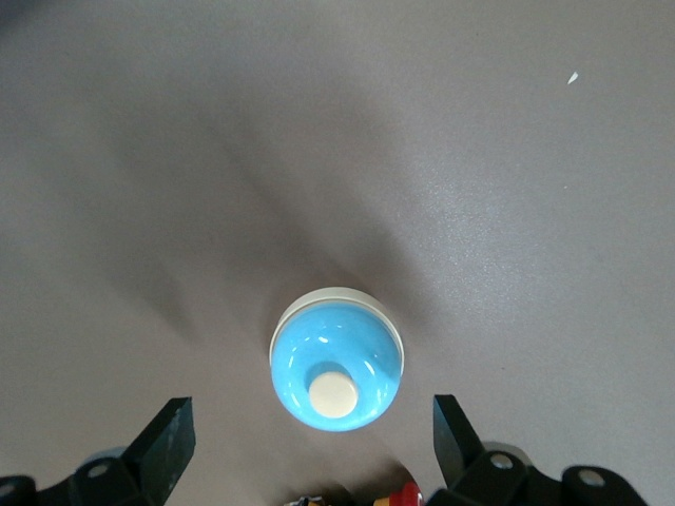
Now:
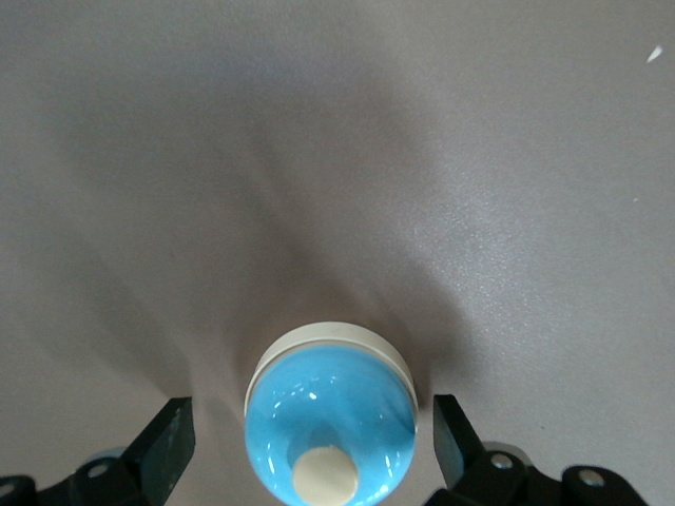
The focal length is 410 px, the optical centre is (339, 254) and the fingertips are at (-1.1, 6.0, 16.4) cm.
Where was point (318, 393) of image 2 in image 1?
[326, 337]
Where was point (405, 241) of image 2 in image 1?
[391, 223]
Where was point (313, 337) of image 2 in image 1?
[320, 298]
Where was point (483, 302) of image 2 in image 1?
[452, 269]
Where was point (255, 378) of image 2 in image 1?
[278, 331]
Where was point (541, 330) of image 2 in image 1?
[498, 290]
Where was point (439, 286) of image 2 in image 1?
[417, 256]
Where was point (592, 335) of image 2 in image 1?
[538, 293]
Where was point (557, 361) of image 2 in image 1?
[512, 314]
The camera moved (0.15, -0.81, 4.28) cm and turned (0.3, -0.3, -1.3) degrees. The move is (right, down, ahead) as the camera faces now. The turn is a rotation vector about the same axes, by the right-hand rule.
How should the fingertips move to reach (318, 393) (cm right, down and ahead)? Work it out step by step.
In image 1: (326, 337)
Lens distortion: small
Without the rotation = (326, 337) rotated by (-0.3, 0.3, 1.3) degrees = (326, 339)
Disparity in y = 339 − 393 = -54 px
Pixels from centre = 339 − 254 = 85 px
Depth = (focal length × move down − pixels from centre × move ahead) ÷ disparity = (410 × (-0.81) − 85 × 4.28) ÷ (-54) = (-332.1 − 363.8) ÷ (-54) = -695.9 ÷ (-54) = 12.9 cm
Right of the camera = (x − centre x) × depth ÷ focal length = (318 − 339) × 12.9 ÷ 410 = -0.7 cm
Down from the camera = (y − centre y) × depth ÷ focal length = (393 − 254) × 12.9 ÷ 410 = 4.4 cm
From the fingertips = (right, down, depth) − fingertips = (-0.7, 4.4, 12.9) − (-1.1, 6.0, 16.4) = (0.4, -1.6, -3.5) cm
Between the fingers? no
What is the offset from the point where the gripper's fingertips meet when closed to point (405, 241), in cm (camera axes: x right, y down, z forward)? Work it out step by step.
In image 1: (391, 223)
Lens distortion: small
Without the rotation = (391, 223) rotated by (-0.3, 0.3, 1.3) degrees = (394, 226)
Disparity in y = 226 − 241 = -15 px
Pixels from centre = 226 − 254 = -28 px
Depth = (focal length × move down − pixels from centre × move ahead) ÷ disparity = (410 × (-0.81) − (-28) × 4.28) ÷ (-15) = (-332.1 − (-119.84)) ÷ (-15) = -212.26 ÷ (-15) = 14.2 cm
Right of the camera = (x − centre x) × depth ÷ focal length = (405 − 339) × 14.2 ÷ 410 = 2.3 cm
Down from the camera = (y − centre y) × depth ÷ focal length = (241 − 254) × 14.2 ÷ 410 = -0.5 cm
From the fingertips = (right, down, depth) − fingertips = (2.3, -0.5, 14.2) − (-1.1, 6.0, 16.4) = (3.4, -6.5, -2.2) cm
Between the fingers? no
